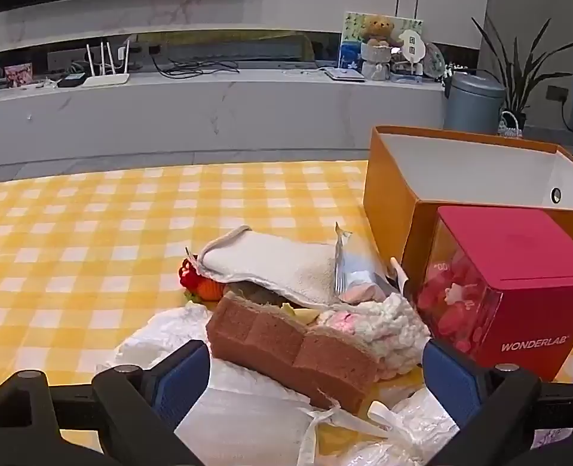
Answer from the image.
sensor-to-yellow-and-white checked cloth at x=14, y=248 distance: 0.464 m
measured depth of point x=116, y=272: 0.440 m
nearer to lens (point x=406, y=429 / point x=193, y=9): Point x=406, y=429
larger camera distance point x=471, y=303 or point x=25, y=214: Point x=25, y=214
